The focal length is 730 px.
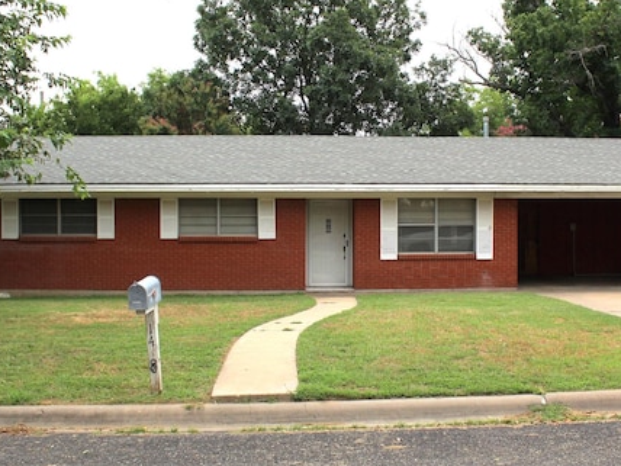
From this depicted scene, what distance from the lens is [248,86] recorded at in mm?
38281

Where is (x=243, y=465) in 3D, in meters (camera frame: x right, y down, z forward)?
(-0.48, 1.66, 5.27)

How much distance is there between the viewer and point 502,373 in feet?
23.9

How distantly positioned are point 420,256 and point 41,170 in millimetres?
8249

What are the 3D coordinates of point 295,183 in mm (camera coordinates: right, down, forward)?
(-304, -1003, 14768)

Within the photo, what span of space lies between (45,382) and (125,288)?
28.2 ft

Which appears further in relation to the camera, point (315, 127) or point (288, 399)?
point (315, 127)

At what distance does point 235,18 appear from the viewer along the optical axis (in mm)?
38328

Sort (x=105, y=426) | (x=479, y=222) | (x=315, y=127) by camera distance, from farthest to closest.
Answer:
(x=315, y=127)
(x=479, y=222)
(x=105, y=426)

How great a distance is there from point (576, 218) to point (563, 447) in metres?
15.3

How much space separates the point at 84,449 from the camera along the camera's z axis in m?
5.74

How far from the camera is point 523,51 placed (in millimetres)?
31783

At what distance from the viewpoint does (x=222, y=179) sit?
15.0 meters

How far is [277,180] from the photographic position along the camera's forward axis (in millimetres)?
14891

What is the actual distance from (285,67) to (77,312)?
26.6m

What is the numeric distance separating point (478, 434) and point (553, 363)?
2173 millimetres

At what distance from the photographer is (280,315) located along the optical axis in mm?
11778

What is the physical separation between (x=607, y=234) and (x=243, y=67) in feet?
77.6

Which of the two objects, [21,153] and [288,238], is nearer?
[21,153]

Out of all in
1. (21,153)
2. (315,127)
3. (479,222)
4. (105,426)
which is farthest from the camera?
(315,127)

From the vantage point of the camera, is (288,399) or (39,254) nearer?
(288,399)

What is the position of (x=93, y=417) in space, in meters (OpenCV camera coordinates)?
(-1.86, 1.59, 6.41)

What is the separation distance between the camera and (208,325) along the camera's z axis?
35.0 feet
